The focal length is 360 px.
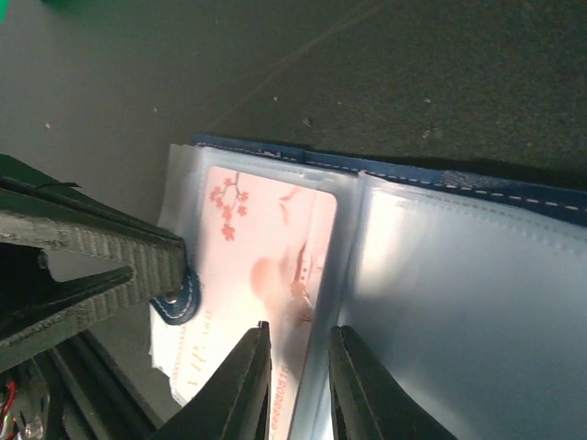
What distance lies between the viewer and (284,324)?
10.2 cm

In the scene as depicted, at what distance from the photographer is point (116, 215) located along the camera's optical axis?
118mm

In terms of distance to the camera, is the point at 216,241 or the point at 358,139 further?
the point at 216,241

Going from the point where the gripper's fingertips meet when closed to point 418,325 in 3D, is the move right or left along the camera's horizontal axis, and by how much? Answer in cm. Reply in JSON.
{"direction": "right", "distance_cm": 2.8}

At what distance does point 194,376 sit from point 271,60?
0.114 metres

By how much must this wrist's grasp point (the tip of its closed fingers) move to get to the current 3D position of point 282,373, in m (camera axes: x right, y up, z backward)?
(-0.005, -0.010, -0.007)

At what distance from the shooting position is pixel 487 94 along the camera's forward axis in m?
0.079

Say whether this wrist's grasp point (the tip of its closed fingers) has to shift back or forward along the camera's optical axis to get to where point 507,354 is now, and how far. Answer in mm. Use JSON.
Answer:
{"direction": "back", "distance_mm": 22}

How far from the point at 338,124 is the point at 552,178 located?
5.4 cm

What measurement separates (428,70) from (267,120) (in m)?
0.054

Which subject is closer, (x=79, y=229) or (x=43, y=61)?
(x=79, y=229)

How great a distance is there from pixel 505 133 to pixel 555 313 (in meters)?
0.038

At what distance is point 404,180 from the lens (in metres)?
0.091

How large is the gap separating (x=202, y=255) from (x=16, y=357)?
0.064 metres

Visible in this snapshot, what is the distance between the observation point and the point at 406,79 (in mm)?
91

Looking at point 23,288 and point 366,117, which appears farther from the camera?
point 23,288

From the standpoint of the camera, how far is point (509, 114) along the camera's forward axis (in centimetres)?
7.6

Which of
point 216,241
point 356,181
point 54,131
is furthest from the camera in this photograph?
point 54,131

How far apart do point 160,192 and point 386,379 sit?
134 mm

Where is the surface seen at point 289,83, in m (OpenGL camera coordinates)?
(0.000, 0.044, -0.116)

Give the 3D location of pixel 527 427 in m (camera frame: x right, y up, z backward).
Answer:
(0.048, -0.041, -0.071)

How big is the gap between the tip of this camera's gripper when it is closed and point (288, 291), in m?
0.015

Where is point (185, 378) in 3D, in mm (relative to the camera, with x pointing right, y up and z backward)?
(-39, -59, -133)

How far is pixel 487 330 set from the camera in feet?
0.248

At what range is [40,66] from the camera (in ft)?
0.921

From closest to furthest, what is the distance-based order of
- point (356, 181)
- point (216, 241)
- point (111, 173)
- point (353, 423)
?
1. point (353, 423)
2. point (356, 181)
3. point (216, 241)
4. point (111, 173)

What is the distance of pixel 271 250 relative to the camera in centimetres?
10.5
